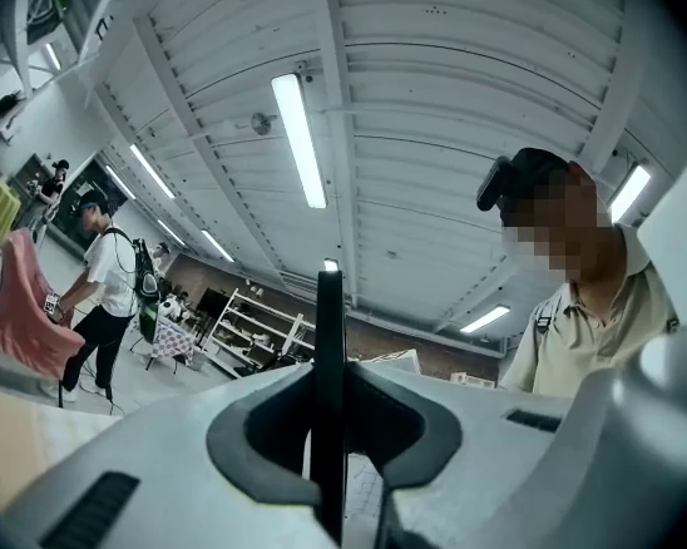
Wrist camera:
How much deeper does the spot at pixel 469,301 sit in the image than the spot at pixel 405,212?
72 cm.
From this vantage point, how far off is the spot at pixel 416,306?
379 cm.
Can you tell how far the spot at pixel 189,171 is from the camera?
242 cm.
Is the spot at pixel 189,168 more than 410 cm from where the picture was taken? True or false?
False.
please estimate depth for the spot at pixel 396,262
284 cm.
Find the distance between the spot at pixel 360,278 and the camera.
365 cm.
